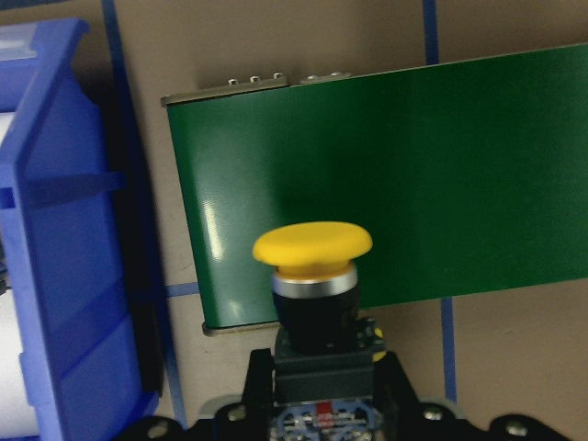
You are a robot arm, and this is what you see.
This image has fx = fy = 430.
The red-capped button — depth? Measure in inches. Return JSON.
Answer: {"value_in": null}
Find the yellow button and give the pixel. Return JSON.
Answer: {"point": [311, 249]}
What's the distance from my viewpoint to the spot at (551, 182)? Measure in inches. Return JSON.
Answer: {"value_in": 10.6}
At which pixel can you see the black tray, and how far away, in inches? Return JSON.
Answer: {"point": null, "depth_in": null}
